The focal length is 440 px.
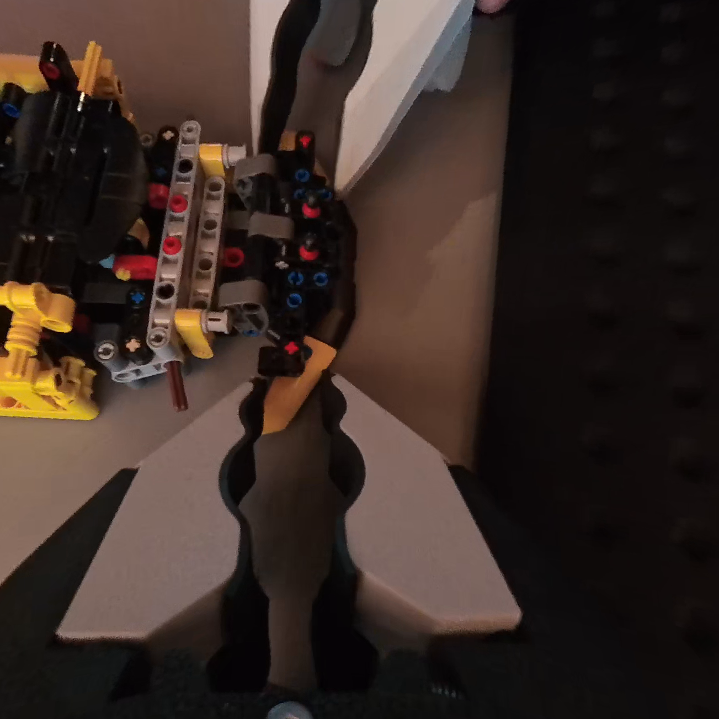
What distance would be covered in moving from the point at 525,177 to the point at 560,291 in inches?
2.01

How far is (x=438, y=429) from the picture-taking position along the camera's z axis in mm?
153

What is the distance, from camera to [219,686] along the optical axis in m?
0.11

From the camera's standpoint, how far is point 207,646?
0.06 meters

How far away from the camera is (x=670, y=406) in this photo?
0.14 m

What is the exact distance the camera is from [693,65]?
19.7cm

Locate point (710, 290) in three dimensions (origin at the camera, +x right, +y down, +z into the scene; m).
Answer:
(0.105, -0.018, 0.158)

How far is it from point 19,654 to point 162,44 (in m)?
0.26

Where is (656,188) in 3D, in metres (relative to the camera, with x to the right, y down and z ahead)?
(0.096, -0.053, 0.173)

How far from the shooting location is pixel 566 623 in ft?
0.21

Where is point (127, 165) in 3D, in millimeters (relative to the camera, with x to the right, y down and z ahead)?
(-69, -56, 132)

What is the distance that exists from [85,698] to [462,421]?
13.0 centimetres

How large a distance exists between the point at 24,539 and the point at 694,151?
0.26m

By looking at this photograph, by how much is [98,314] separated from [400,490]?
11.0cm

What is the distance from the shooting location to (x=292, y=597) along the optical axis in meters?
0.13

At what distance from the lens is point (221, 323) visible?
133 millimetres

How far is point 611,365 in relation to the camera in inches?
5.72

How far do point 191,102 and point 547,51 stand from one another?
0.14m
